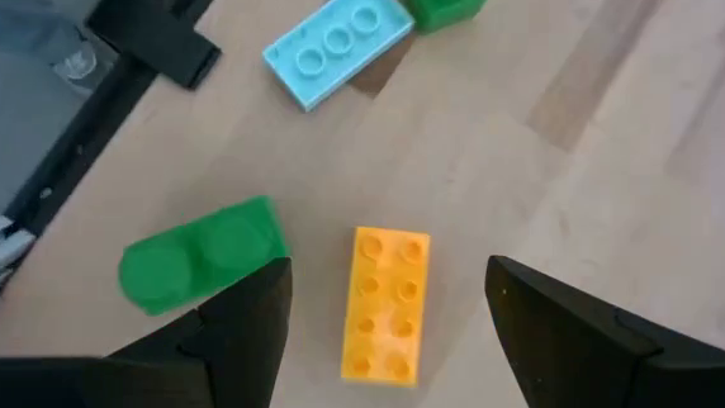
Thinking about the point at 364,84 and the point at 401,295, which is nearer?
the point at 401,295

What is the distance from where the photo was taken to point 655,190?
205mm

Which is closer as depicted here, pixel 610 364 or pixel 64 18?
pixel 610 364

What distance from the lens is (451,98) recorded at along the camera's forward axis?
19.9 centimetres

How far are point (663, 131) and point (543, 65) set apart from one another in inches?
2.70

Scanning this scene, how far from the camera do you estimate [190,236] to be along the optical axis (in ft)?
0.51

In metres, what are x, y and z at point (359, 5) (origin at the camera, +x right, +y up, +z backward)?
(-0.002, 0.090, -0.186)

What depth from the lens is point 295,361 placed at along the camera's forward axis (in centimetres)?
18.4

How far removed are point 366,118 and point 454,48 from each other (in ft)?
0.18

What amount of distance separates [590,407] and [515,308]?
0.082 feet

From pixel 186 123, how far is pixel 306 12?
3.07 inches

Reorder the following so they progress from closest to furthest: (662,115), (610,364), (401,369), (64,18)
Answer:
(610,364), (401,369), (64,18), (662,115)

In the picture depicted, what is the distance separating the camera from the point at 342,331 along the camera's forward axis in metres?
0.19

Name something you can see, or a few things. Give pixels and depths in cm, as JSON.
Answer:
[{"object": "yellow brick", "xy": [385, 304], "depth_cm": 16.8}, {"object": "light blue brick", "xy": [336, 39], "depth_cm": 18.5}]

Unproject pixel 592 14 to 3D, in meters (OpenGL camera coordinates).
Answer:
(0.115, 0.095, -0.209)

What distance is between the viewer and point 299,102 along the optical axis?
18.0 centimetres

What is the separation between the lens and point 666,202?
20.5 cm

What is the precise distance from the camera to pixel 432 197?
195mm
